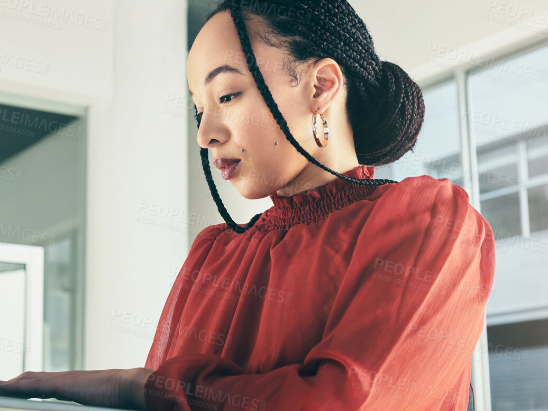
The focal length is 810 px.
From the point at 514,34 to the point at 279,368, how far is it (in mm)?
2985

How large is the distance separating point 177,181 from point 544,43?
194 cm

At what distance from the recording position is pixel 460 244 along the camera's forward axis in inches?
32.2

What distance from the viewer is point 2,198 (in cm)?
393

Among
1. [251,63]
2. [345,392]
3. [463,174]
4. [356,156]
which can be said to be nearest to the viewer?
[345,392]

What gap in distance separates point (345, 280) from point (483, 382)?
9.83ft

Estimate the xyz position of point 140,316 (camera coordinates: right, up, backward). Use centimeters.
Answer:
(-68, -56, -405)

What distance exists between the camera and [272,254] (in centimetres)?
97

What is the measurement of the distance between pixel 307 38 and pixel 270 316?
350 mm

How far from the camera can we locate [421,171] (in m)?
4.03

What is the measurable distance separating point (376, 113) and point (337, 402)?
1.61 ft

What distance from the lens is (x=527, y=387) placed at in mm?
3462

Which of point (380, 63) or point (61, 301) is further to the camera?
point (61, 301)

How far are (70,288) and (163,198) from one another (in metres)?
0.67

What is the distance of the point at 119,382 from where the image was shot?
0.76 m

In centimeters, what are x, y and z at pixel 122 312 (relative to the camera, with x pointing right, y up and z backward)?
(-76, -54, -402)

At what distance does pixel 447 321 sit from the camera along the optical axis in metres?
0.79

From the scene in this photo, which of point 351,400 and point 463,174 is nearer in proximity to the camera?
point 351,400

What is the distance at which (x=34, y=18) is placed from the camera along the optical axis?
13.5ft

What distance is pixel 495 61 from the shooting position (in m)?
3.68

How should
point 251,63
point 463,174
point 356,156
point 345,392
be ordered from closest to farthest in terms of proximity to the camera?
point 345,392
point 251,63
point 356,156
point 463,174

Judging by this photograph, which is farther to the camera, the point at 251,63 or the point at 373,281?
the point at 251,63

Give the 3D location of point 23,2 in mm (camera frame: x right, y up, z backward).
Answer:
(-1285, 1041, -4074)
